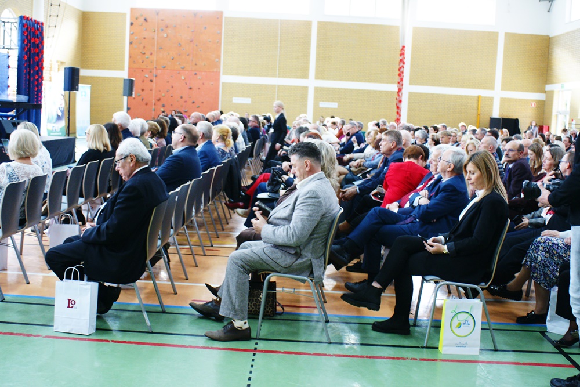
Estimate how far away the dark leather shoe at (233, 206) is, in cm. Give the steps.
Edge pixels: (225, 204), (245, 204)
Actual size across the line of sight ≈ 26.6 cm
Size in the image = 245 − 225 = 20 px
Focal length ≈ 680 px
Depth = focal length × actual size / size in the image = 680 × 26.6 / 20 = 904.4 cm
